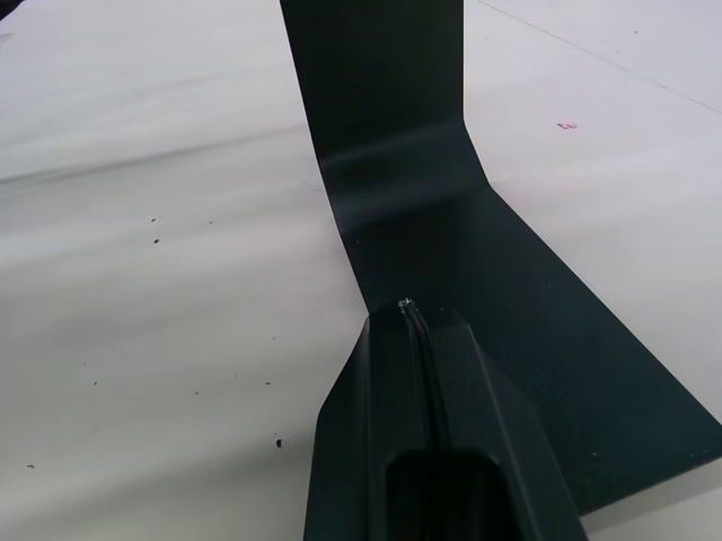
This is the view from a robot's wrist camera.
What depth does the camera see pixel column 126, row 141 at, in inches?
Around 7.5 in.
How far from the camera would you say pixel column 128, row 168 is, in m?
Its depth is about 0.173 m.
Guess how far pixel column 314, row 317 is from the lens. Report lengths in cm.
Estimated at 10.9 cm.
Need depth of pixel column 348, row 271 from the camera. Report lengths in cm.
About 11.6 cm from the camera.
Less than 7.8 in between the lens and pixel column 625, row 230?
Yep
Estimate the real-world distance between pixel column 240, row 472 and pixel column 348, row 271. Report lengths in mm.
That's roughly 54 mm.
